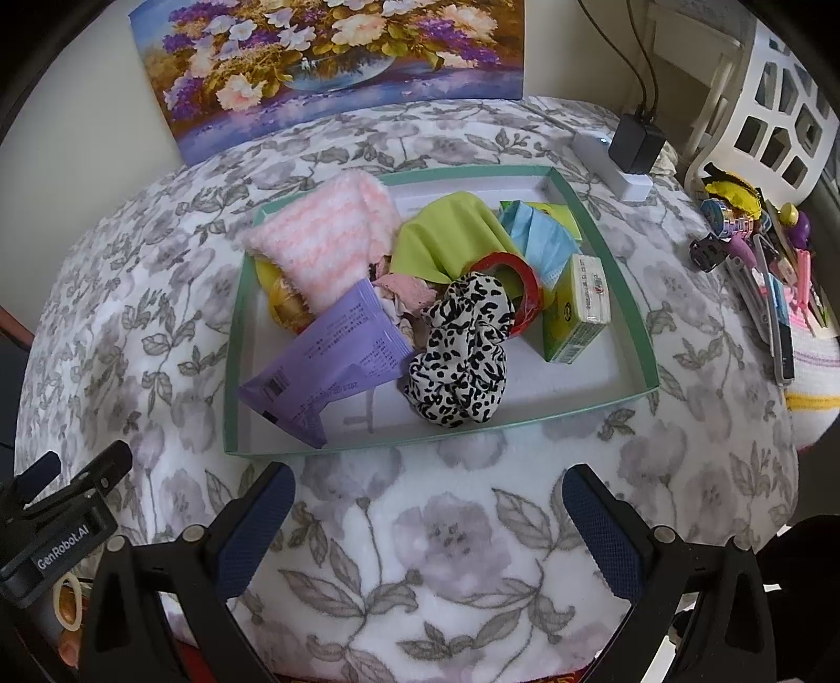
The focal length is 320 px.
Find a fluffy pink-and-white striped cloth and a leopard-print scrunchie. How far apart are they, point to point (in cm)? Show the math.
Fluffy pink-and-white striped cloth: pixel (320, 242), depth ≈ 17.7 cm
Leopard-print scrunchie: pixel (462, 346), depth ≈ 16.5 cm
Offset across the image ≈ 10.5 cm
Depth offset = 17.7 - 16.5 = 1.2 cm
Total distance = √(offset across the image² + depth offset²) = √(10.5² + 1.2²) = 10.6 cm
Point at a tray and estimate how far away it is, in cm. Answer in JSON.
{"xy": [643, 336], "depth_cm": 18.9}
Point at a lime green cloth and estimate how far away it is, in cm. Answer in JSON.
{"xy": [447, 236], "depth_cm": 21.1}
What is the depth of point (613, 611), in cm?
14.6
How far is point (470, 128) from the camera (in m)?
0.32
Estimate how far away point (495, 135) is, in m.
0.31
